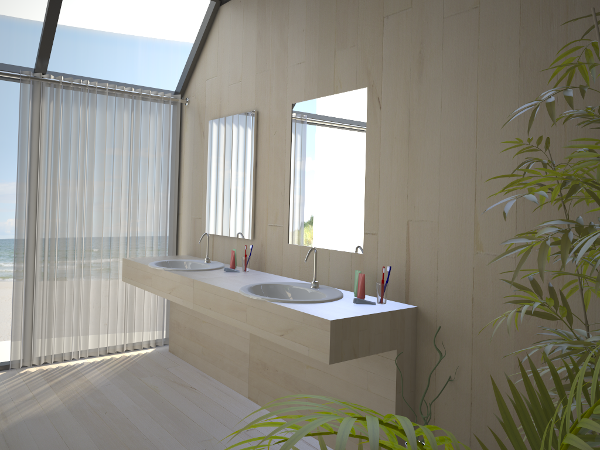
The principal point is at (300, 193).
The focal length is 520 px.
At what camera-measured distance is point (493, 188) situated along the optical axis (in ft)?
6.89

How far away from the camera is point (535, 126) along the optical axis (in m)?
1.97

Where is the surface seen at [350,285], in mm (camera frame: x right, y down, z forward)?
(268, 482, 2740)

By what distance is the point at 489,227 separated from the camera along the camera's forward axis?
211 cm

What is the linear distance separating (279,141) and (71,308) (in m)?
2.01

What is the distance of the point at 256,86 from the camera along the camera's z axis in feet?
11.6

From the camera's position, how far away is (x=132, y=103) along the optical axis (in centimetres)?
408

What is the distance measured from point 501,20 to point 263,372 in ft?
7.55

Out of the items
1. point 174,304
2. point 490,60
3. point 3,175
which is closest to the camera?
point 490,60

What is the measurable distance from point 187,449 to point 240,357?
31.8 inches

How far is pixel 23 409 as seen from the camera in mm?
2986

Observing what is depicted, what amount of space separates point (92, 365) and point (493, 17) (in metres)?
3.47

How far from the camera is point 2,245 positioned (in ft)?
41.0

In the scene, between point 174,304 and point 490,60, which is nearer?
point 490,60

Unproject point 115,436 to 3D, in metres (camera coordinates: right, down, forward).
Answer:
(-0.95, 1.26, 2.68)

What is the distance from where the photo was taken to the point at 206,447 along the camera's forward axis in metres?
2.60

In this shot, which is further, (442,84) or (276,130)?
(276,130)

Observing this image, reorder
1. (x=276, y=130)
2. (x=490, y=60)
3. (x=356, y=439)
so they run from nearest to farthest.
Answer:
(x=490, y=60), (x=356, y=439), (x=276, y=130)

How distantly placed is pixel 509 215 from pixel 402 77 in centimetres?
86

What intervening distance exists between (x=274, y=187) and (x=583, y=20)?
1971 mm

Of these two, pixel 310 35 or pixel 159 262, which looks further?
pixel 159 262

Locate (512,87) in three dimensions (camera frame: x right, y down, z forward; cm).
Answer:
(84, -42, 205)

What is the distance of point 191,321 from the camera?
3896 millimetres
